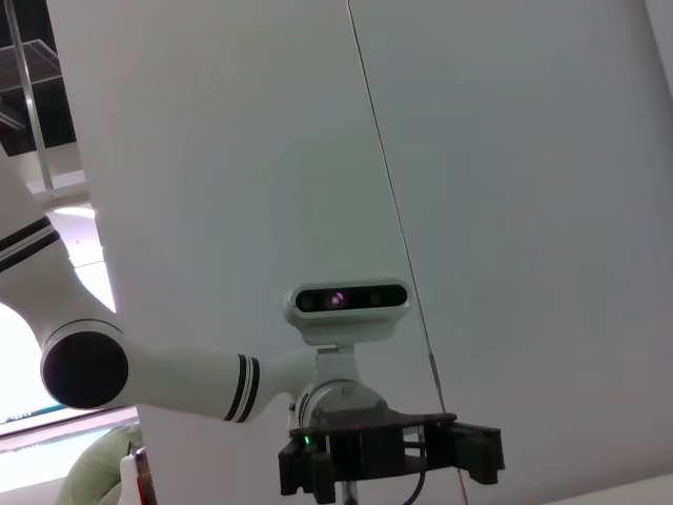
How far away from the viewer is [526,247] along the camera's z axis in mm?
745

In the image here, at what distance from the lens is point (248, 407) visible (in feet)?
1.73

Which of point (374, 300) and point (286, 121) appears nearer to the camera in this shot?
point (374, 300)

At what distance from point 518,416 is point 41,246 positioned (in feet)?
1.78

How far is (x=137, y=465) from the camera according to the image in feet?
4.89

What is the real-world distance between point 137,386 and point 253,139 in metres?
0.36

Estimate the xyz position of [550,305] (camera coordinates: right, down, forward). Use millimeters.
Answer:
(241, 60, 745)

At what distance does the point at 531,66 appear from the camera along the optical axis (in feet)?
2.47

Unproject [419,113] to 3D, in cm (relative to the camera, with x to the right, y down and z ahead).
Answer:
(8.8, -16.5, 74.4)

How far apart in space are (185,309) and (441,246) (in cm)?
30.3

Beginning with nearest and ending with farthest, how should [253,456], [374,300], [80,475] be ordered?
[374,300], [253,456], [80,475]

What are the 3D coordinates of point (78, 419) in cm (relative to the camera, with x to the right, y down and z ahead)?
(-168.7, 104.7, 408.6)

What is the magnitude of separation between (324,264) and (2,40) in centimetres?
318.4

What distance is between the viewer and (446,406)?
0.74 meters

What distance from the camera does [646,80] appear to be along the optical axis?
0.76 metres

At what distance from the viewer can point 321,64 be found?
74.0 centimetres

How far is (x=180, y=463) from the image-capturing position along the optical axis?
0.71m

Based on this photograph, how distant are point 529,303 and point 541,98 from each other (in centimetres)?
24.1

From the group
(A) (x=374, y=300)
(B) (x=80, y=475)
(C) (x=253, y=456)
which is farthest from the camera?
(B) (x=80, y=475)

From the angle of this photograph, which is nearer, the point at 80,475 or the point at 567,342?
the point at 567,342

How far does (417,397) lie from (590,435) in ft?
0.67

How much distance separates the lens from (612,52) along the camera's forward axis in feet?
2.49

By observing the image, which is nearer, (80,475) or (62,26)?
(62,26)
